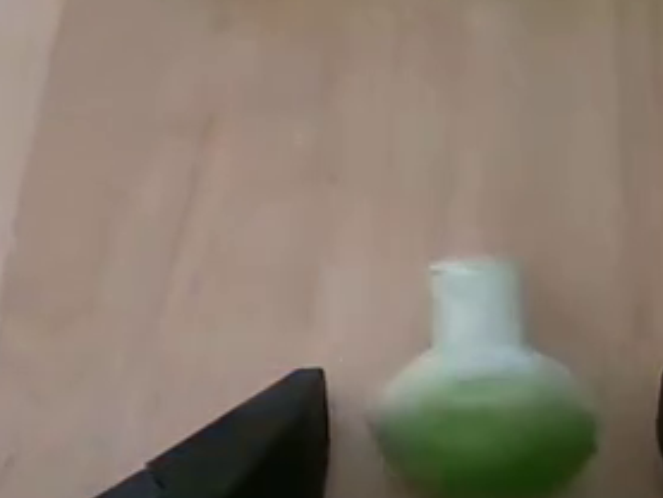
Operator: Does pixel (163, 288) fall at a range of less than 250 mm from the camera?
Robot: Yes
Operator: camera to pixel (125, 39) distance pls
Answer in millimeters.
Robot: The camera is 134 mm from pixel (125, 39).
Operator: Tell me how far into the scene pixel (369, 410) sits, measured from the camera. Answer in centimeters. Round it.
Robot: Pixel (369, 410) sits about 11 cm away.
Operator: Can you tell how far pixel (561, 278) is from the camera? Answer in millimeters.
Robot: Somewhere near 115 mm.
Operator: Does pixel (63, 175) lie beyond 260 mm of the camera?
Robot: No
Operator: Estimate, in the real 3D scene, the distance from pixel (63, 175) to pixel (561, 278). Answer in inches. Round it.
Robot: I'd say 3 in.
